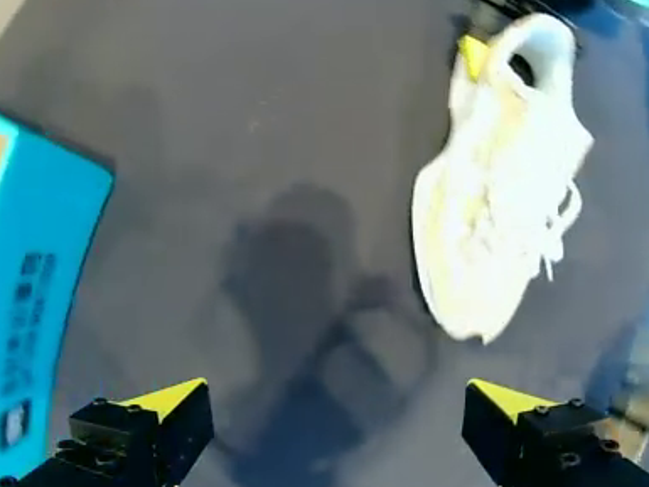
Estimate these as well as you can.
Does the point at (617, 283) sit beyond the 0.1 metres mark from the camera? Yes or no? yes
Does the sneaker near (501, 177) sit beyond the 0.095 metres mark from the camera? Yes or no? yes
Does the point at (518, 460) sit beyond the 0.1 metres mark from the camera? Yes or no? no
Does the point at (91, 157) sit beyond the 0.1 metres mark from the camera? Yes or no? yes
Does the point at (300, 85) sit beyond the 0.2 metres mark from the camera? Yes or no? yes
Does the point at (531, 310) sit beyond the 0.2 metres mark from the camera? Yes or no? yes
